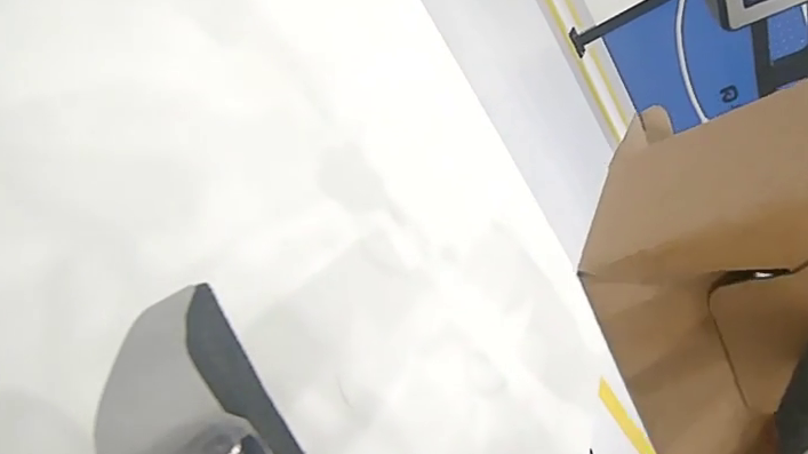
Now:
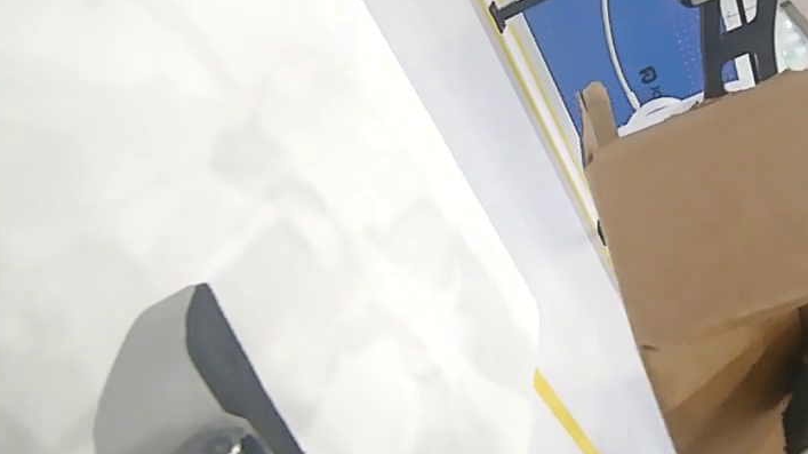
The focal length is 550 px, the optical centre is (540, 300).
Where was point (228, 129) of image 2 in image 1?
[320, 159]
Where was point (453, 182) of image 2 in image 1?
[524, 204]
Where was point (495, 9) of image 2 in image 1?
[575, 35]
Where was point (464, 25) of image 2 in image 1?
[543, 52]
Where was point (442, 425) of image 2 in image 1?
[507, 436]
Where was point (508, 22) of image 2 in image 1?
[587, 47]
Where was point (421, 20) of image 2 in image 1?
[504, 48]
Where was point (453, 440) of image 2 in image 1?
[516, 451]
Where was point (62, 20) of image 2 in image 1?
[184, 67]
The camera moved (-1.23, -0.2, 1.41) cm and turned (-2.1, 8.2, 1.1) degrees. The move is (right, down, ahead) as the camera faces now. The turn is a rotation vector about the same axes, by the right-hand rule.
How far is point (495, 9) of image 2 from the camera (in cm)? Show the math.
In image 1: (575, 35)
Lens distortion: small
With the camera's turn undone = (575, 35) rotated by (2.1, -8.2, -1.1) degrees = (491, 9)
Disparity in x = 491 - 495 = -4 px, too small to triangulate
Depth ≈ 277.6 cm
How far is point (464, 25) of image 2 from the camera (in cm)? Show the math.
In image 1: (543, 52)
Lens distortion: small
With the camera's turn undone = (543, 52) rotated by (2.1, -8.2, -1.1) degrees = (458, 25)
Disparity in x = 458 - 464 = -6 px, too small to triangulate
Depth ≈ 247.6 cm
